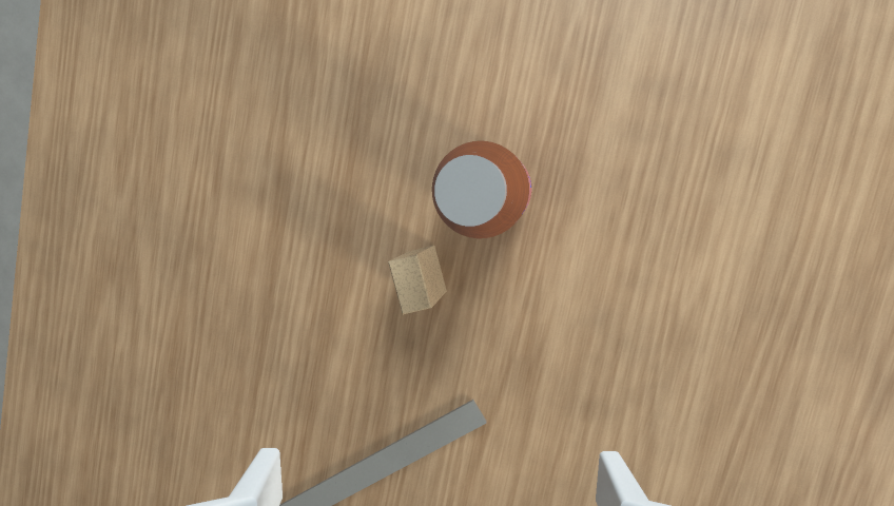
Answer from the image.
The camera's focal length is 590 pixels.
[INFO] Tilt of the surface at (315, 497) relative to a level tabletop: 0 degrees
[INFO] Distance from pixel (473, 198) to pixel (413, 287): 4.1 inches
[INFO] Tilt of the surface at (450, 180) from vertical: 90 degrees
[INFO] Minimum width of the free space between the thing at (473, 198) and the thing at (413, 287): 1.2 inches
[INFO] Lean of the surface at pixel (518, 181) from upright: 22 degrees
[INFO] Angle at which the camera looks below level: 79 degrees
